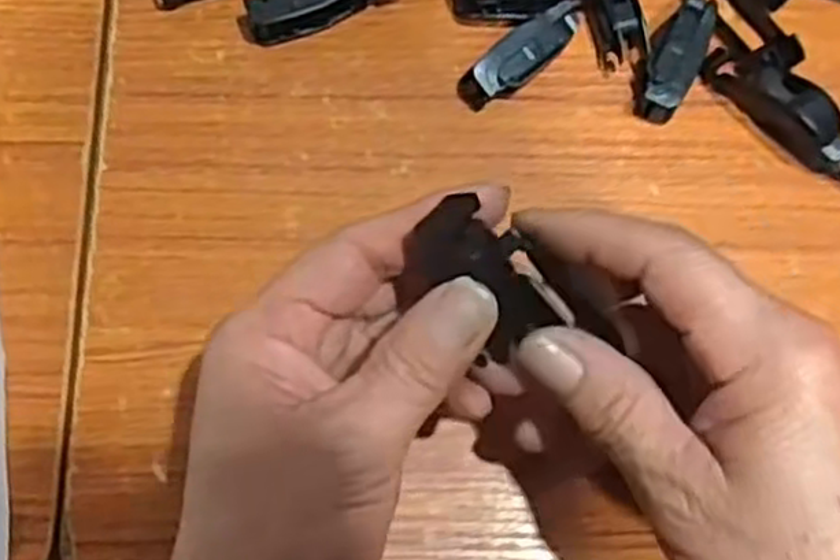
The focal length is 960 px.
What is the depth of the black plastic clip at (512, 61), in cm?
36.3
